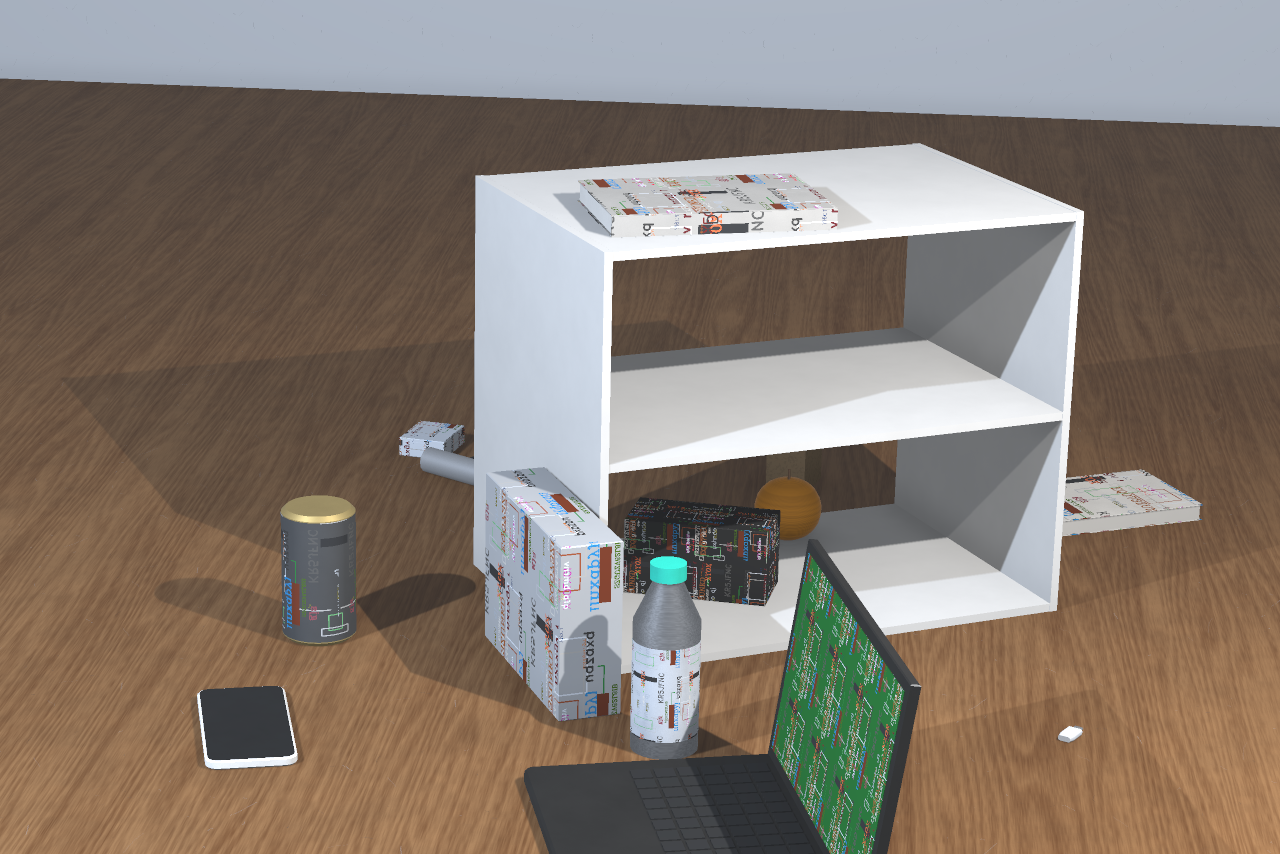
- the box at (554,593) depth: 246 cm
- more distant of pixel (757,404) / pixel (344,31): pixel (344,31)
- the plug at (1070,733) distance from lens: 246 cm
